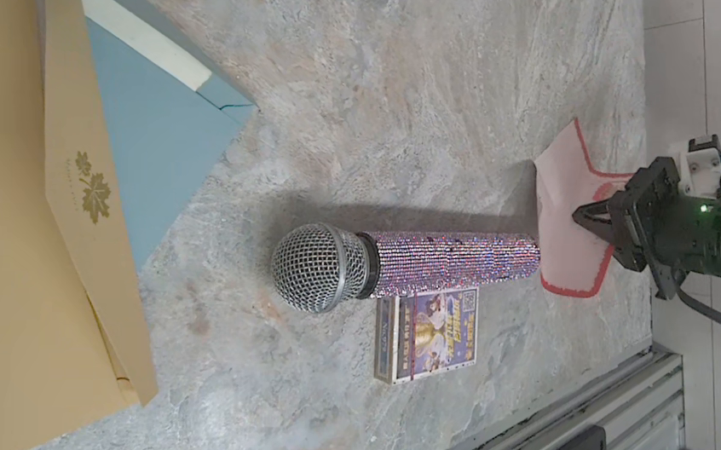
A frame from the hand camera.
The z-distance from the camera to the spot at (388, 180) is 41.1 cm.
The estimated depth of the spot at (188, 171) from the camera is 32.8 cm.
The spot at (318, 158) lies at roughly 37.5 cm from the camera.
